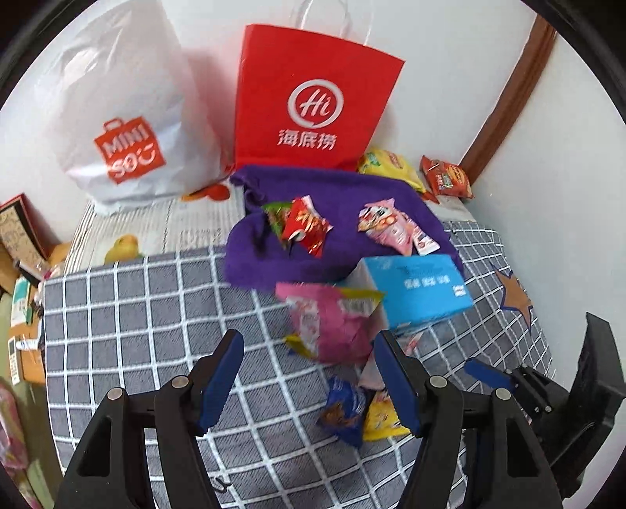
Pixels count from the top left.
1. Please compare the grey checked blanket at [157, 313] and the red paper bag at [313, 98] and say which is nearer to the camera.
The grey checked blanket.
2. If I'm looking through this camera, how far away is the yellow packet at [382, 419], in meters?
0.193 m.
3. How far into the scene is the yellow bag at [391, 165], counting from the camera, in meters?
0.467 m.
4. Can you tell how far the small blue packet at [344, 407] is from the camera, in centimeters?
20.0 cm.
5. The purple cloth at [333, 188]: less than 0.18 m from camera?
No.
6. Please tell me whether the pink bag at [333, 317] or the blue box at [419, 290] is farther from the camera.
The blue box.
